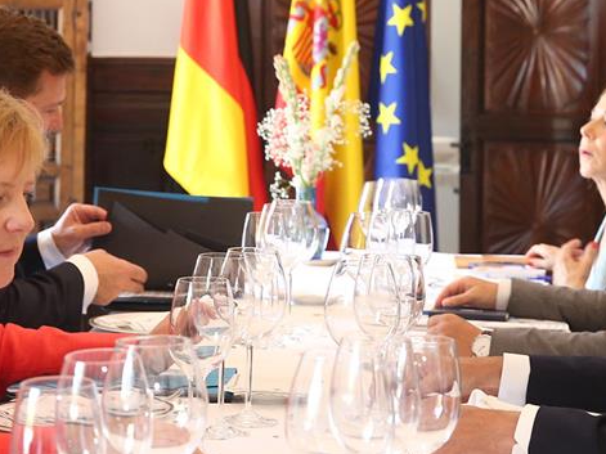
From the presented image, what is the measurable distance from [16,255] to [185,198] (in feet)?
5.75

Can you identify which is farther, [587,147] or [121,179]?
[121,179]

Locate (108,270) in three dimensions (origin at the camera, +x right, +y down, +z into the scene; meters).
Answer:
(-0.41, 0.09, 3.26)

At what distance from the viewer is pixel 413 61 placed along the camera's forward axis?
21.2ft

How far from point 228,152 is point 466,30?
1.32m

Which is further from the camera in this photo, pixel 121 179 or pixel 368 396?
pixel 121 179

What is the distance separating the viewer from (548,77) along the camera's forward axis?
688 cm

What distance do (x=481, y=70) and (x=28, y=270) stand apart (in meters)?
3.66

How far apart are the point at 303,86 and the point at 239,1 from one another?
2.15ft

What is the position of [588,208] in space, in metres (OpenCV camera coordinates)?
(1.26, -0.08, 6.83)

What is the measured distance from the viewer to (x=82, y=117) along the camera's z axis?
6505 mm

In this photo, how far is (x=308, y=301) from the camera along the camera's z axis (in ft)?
11.3

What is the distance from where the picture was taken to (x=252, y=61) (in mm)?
6744

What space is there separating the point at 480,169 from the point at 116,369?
5633 millimetres

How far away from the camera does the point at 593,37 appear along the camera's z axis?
6.78 meters

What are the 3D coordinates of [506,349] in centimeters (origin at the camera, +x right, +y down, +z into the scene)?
(39, 23, 297)

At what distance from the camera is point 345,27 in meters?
6.29

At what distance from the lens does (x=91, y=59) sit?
22.2ft

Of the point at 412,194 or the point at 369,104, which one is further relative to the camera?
the point at 369,104

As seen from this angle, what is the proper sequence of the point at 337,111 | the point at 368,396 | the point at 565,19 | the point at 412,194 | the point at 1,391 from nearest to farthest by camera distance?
the point at 368,396
the point at 1,391
the point at 412,194
the point at 337,111
the point at 565,19

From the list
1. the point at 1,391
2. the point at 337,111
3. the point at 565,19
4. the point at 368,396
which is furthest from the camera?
the point at 565,19

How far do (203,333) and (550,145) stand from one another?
16.4ft

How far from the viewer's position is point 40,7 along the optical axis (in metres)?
6.41
